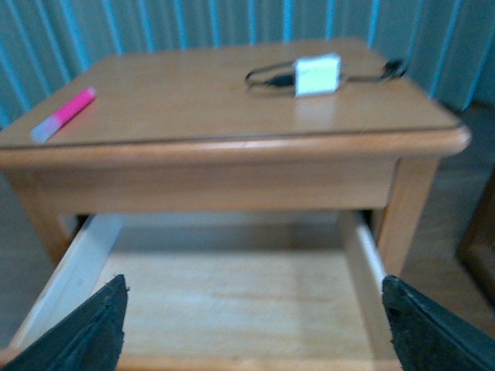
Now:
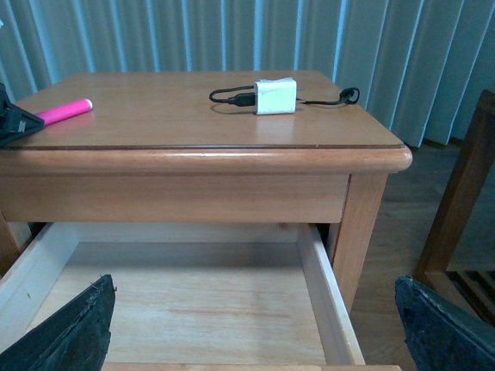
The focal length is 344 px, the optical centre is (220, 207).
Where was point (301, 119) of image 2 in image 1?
[344, 98]
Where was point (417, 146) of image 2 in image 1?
[463, 108]
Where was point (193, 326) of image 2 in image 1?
[236, 310]
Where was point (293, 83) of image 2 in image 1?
[335, 60]
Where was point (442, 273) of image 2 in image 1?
[488, 248]
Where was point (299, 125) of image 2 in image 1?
[341, 106]
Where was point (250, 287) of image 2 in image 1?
[291, 271]
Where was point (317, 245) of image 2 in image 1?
[360, 229]
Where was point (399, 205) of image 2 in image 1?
[442, 174]
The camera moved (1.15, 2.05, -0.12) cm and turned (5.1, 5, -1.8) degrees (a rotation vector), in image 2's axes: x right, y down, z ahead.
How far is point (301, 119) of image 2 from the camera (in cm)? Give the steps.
In image 1: (344, 98)
Lens distortion: small
With the camera's turn undone = (344, 98) rotated by (-5.1, -5, 1.8) degrees = (311, 137)
Parallax in y = 137 - 119 = 18 px
Pixels from centre = 137 - 207 = -70 px
Depth = (focal length * move down - pixels from centre * move ahead) / parallax = (344 * 2.05 - (-70) * (-0.12)) / 18 = (705.2 - 8.4) / 18 = 696.8 / 18 = 38.7 cm
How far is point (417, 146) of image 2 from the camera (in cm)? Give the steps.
In image 1: (463, 108)
Lens distortion: small
With the camera's turn undone = (463, 108) rotated by (-5.1, -5, 1.8) degrees = (419, 151)
Parallax in y = 151 - 146 = 5 px, too small to triangulate
Estimated depth: about 143.3 cm
